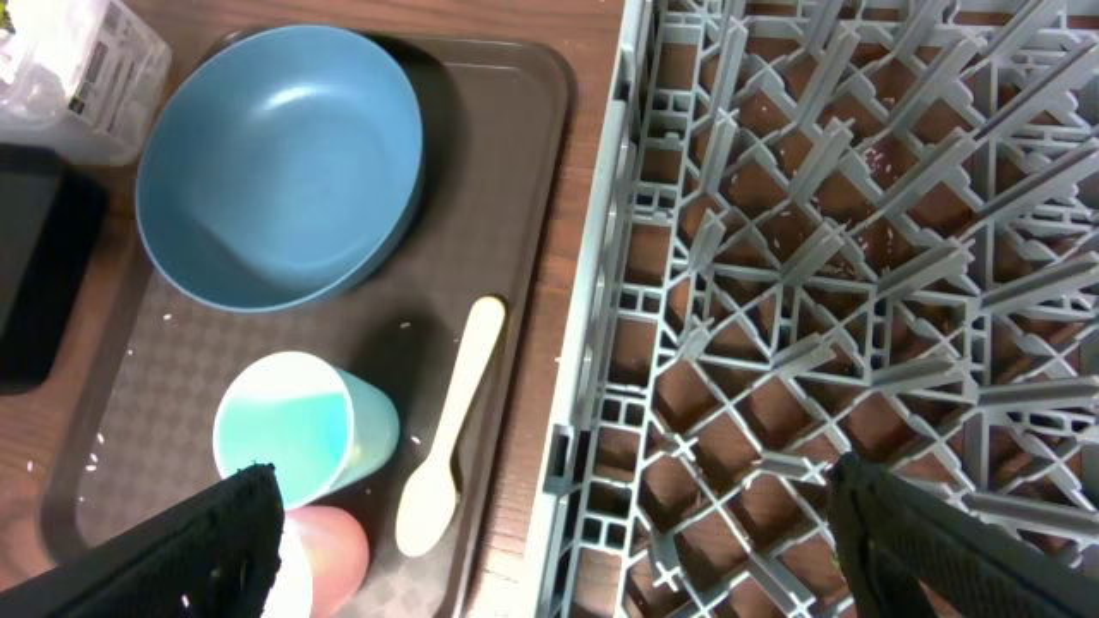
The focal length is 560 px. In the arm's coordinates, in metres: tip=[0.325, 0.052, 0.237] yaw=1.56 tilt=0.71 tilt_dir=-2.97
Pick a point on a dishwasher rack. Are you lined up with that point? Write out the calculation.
Dishwasher rack: at (711, 369)
Spot straight below the gripper: (610, 473)
Offset right in the image ≈ 0.060 m
Offset up in the image ≈ 0.059 m
Image right, in the arm's axes = (cos(yaw), sin(yaw)) = (cos(1.56), sin(1.56)) = (0.011, 1.000)
Image up, in the arm's axes = (-sin(yaw), cos(yaw)) = (-1.000, 0.011)
Move = offset right × image right + offset up × image up = 0.060 × (0.011, 1.000) + 0.059 × (-1.000, 0.011) = (-0.058, 0.061) m
Target = tip + move = (0.325, 0.052) + (-0.058, 0.061) = (0.267, 0.113) m
Distance to move = √((-0.058)² + 0.061²) = 0.084 m
Lined up (within 0.02 m)? 0.084 ≥ 0.02, so no
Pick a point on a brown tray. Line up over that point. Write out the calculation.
Brown tray: at (383, 332)
Spot straight below the gripper: (610, 473)
Offset right in the image ≈ -0.147 m
Offset up in the image ≈ 0.088 m
Image right, in the arm's axes = (cos(yaw), sin(yaw)) = (cos(1.56), sin(1.56)) = (0.011, 1.000)
Image up, in the arm's axes = (-sin(yaw), cos(yaw)) = (-1.000, 0.011)
Move = offset right × image right + offset up × image up = -0.147 × (0.011, 1.000) + 0.088 × (-1.000, 0.011) = (-0.090, -0.146) m
Target = tip + move = (0.325, 0.052) + (-0.090, -0.146) = (0.235, -0.094) m
Distance to move = √((-0.090)² + (-0.146)²) = 0.172 m
Lined up before moving (within 0.02 m)? 0.172 ≥ 0.02, so no
